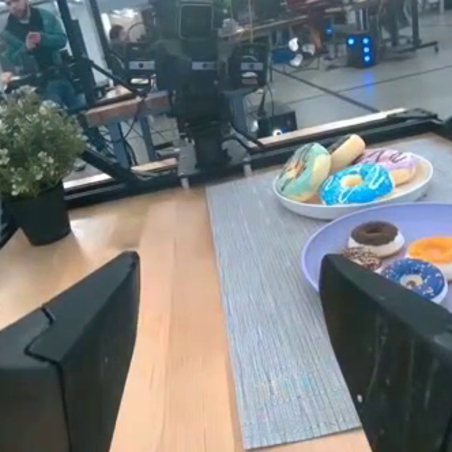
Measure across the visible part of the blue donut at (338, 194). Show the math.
Real size ≈ 7.8 cm
Edges: (321, 185), (390, 182)
Apparent size = sqrt((390 - 321)^2 + (185 - 182)^2) = 69 px
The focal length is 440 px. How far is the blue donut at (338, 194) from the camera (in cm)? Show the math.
Distance = focal length * real size / apparent size = 440 * 7.8 / 69 = 49.7 cm
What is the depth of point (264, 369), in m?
0.328
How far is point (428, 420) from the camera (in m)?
0.067
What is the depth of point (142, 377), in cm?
34.9
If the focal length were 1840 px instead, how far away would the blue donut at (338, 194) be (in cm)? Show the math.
Distance = focal length * real size / apparent size = 1840 * 7.8 / 69 = 208.0 cm
